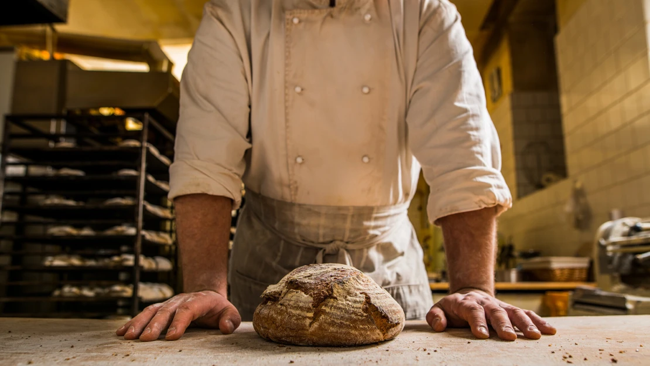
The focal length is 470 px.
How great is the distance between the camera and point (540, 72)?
14.9 feet

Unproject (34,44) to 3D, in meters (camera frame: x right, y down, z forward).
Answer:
(-2.43, -1.16, 3.97)

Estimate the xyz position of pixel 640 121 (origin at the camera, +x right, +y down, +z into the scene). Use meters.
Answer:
(1.70, -0.33, 2.56)

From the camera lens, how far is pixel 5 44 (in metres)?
4.12

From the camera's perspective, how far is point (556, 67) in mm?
4578

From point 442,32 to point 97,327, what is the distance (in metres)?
0.99

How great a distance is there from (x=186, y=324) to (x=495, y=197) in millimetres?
629

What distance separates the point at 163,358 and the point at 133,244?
9.20 feet

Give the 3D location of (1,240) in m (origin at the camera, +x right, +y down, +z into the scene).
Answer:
(-2.22, 0.40, 3.25)

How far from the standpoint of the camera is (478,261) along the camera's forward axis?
981 millimetres

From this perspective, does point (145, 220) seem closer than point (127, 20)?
Yes

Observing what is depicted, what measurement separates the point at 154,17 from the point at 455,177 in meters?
3.78

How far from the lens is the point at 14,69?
3541mm

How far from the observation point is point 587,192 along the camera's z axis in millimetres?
3234

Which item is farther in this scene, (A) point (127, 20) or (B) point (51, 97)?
(A) point (127, 20)

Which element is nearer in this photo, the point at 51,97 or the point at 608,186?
the point at 608,186

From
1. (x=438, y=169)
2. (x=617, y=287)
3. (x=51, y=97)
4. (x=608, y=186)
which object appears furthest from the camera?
(x=51, y=97)

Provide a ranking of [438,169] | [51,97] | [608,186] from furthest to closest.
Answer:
[51,97] → [608,186] → [438,169]

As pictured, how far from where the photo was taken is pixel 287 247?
47.4 inches

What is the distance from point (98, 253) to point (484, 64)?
370cm

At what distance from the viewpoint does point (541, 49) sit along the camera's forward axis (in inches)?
177

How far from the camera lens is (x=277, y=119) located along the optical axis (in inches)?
46.5

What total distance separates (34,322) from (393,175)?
2.81ft
